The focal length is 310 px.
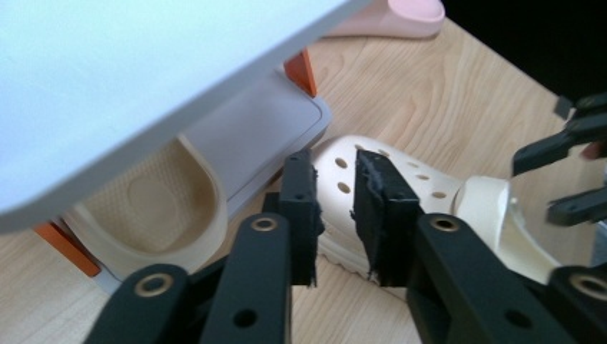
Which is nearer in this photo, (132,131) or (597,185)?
(132,131)

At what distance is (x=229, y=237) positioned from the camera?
0.245 m

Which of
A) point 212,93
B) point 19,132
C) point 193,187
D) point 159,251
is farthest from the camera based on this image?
point 193,187

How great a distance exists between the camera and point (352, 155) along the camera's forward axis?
9.08 inches

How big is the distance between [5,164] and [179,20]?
6.8 centimetres

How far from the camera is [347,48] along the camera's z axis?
383mm

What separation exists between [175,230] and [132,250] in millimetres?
29

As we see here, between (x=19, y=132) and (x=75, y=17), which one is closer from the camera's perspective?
(x=19, y=132)

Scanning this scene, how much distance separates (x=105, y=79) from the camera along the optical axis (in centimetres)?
9.0

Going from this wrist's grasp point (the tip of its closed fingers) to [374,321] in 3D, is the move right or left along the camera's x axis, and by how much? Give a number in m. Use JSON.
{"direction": "right", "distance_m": 0.046}

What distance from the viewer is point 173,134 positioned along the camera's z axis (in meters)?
0.094

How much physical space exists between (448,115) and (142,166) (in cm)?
33.4

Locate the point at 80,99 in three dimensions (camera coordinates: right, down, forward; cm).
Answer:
(-6.2, -2.0, 8.5)

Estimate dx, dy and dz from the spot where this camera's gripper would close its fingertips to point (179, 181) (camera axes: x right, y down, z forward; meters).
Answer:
(-0.093, 0.004, 0.096)

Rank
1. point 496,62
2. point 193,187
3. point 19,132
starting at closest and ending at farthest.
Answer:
point 19,132
point 193,187
point 496,62

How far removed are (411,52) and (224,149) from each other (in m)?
0.291

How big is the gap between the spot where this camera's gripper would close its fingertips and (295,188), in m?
0.034

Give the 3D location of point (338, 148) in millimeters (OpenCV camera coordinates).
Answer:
(26, -17, 228)

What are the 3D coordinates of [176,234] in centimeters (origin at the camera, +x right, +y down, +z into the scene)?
(-7.9, 3.9, 19.4)

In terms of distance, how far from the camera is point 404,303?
0.256m

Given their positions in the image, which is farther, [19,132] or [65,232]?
[65,232]

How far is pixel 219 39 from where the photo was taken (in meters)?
0.107

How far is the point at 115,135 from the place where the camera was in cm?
8.1

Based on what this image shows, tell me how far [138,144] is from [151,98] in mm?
14

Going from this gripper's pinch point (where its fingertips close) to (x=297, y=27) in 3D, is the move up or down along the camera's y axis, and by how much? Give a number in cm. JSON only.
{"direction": "up", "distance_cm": 5.6}

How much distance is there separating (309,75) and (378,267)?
0.252 m

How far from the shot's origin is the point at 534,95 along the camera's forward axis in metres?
0.439
